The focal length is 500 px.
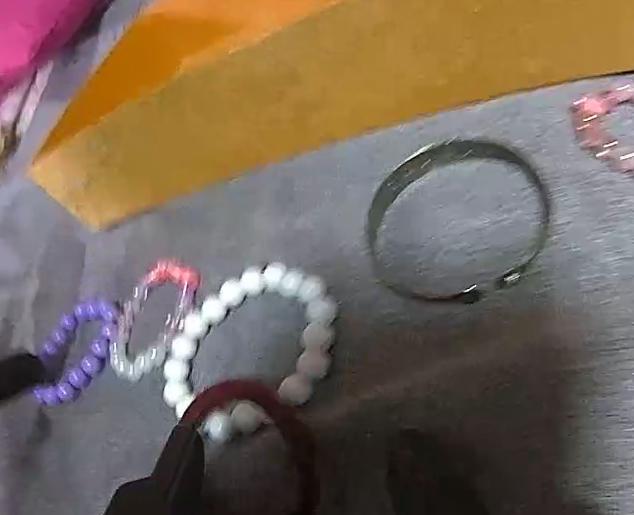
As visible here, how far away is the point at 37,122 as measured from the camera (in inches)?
23.53

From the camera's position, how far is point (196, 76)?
0.196 metres

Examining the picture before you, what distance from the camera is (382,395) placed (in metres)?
0.136

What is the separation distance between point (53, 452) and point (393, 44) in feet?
0.751

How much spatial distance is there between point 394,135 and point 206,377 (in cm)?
12.1

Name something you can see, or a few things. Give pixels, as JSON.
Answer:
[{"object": "white bead bracelet", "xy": [193, 345]}]

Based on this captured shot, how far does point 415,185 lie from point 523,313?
2.64 inches

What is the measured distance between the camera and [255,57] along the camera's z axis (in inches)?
7.31

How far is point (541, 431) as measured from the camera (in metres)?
0.109

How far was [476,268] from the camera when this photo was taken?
5.74 inches

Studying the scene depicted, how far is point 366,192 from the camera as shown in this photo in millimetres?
189

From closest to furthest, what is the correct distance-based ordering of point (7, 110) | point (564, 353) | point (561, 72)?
point (564, 353) < point (561, 72) < point (7, 110)

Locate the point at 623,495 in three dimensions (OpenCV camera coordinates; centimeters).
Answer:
(7.3, 5.3, 9.0)

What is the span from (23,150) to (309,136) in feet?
1.716

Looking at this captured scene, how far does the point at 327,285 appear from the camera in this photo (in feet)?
0.559

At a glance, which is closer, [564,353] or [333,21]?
[564,353]

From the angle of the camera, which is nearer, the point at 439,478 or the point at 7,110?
the point at 439,478

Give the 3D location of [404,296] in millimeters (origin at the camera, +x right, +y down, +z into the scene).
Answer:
(27, 12, 153)
